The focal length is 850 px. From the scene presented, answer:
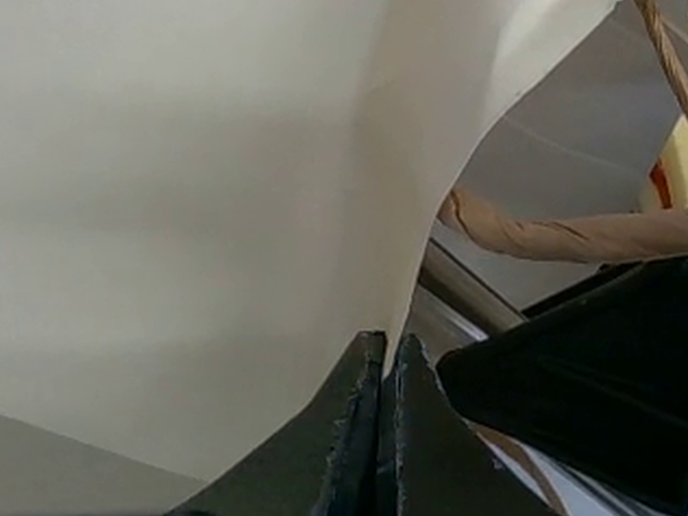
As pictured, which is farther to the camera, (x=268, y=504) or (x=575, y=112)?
(x=575, y=112)

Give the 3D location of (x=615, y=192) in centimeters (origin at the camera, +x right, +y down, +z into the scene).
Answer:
(8.3, -2.0, 25.2)

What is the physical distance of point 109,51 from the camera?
24.3 centimetres

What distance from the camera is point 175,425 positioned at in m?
0.24

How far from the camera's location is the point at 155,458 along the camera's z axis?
23.8 centimetres

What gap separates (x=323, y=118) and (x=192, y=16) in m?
0.05

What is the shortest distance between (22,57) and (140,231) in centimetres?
6.0

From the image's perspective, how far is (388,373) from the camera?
0.411ft

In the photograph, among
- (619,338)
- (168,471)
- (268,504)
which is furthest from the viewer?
(168,471)

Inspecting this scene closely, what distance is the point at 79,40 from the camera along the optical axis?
245 mm

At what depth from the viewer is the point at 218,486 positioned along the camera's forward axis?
88 mm

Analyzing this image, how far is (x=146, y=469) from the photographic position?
240mm

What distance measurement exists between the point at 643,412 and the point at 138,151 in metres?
0.15

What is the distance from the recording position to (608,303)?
21.8 cm

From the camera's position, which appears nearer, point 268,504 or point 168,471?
point 268,504

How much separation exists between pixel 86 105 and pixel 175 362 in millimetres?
76

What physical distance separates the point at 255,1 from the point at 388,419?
0.529ft

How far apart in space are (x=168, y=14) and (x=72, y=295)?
8.2 cm

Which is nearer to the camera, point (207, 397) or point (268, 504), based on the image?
point (268, 504)

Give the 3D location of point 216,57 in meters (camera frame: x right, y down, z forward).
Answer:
(-0.035, -0.056, 0.238)

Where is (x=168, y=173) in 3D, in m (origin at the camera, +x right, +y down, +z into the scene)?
(-0.048, -0.024, 0.242)

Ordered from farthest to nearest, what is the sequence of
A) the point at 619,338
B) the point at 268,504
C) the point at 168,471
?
1. the point at 168,471
2. the point at 619,338
3. the point at 268,504

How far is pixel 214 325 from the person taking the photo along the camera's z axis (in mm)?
240
